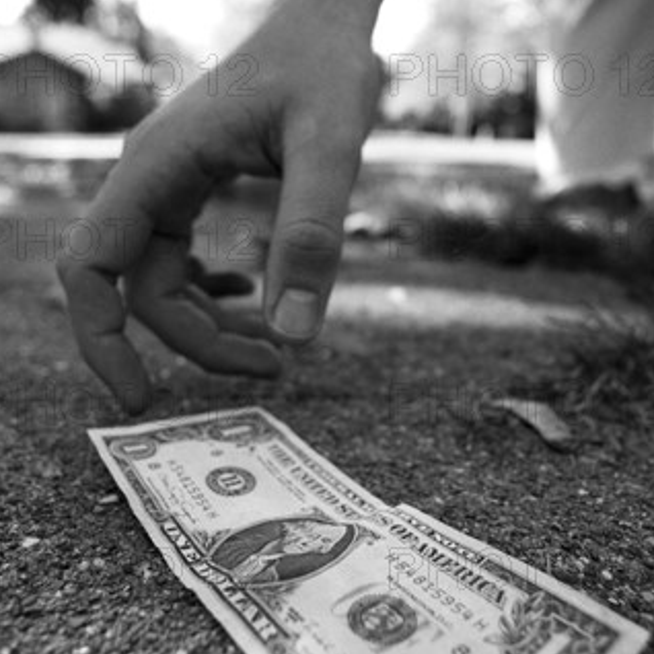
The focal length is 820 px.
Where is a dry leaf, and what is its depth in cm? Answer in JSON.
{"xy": [539, 420], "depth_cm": 33.9}
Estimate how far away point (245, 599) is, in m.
0.22
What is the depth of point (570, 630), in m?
0.21
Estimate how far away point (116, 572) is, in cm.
23.8
